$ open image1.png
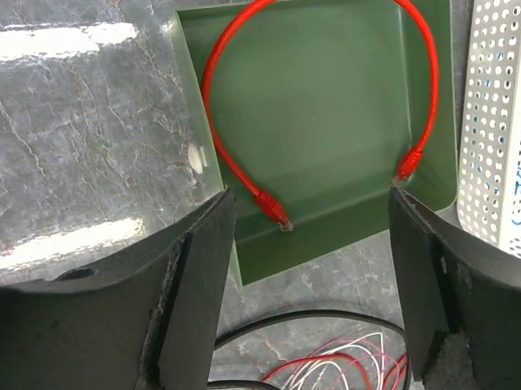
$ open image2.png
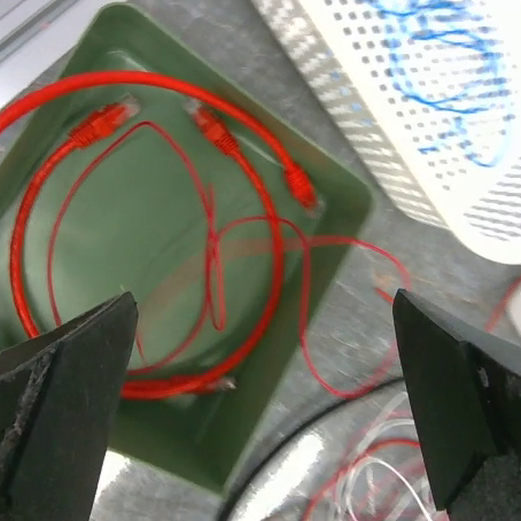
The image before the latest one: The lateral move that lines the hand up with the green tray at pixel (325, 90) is ten millimetres to the right.
